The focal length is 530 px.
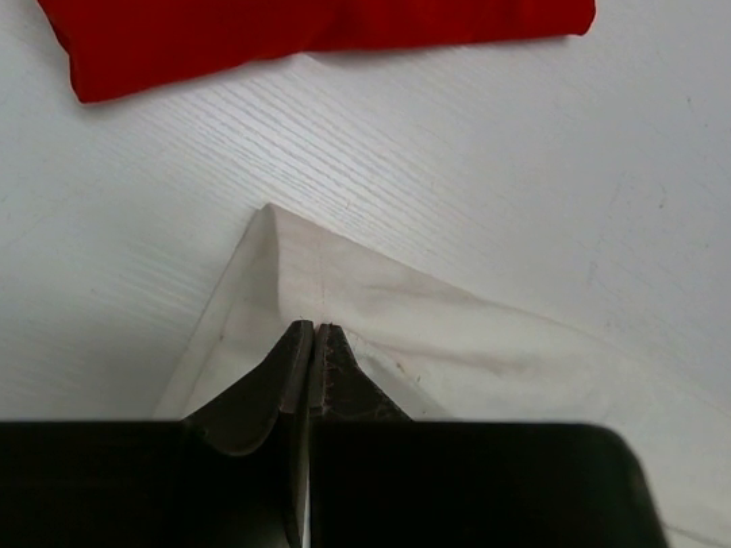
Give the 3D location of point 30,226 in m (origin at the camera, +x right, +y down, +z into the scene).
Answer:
(-0.127, -0.018, 0.193)

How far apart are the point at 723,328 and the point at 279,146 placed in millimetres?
283

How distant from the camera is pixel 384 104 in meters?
0.238

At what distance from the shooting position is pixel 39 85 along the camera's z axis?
0.190 m

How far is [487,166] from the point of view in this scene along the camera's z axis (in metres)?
0.259

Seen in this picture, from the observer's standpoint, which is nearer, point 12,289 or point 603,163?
point 12,289

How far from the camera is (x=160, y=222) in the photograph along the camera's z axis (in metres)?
0.209

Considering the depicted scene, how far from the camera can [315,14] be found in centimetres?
19.6

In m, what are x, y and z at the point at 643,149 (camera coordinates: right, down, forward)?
(0.149, -0.067, 0.292)

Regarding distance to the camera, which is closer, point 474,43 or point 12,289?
point 12,289

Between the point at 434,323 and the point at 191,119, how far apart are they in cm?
14.2

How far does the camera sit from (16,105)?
0.188m

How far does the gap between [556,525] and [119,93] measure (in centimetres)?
20.3

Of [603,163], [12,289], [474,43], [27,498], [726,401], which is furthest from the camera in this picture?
[726,401]

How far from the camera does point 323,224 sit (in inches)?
9.17

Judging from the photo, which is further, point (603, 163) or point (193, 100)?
point (603, 163)

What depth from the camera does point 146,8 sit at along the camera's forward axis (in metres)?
0.172

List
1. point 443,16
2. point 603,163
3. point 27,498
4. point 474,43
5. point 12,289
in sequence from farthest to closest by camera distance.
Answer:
point 603,163 → point 474,43 → point 443,16 → point 12,289 → point 27,498

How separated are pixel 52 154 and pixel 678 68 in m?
0.313

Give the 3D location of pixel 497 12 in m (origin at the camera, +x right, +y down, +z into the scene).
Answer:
(0.058, -0.114, 0.234)

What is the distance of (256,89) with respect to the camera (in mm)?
218

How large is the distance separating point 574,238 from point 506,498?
0.270 m

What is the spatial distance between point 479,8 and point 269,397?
0.203m
